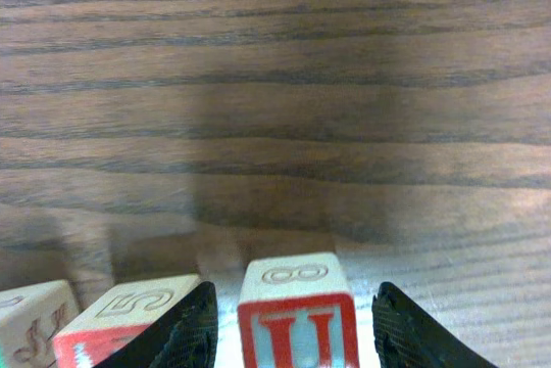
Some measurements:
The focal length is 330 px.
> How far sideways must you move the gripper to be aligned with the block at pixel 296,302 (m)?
right by 0.002 metres
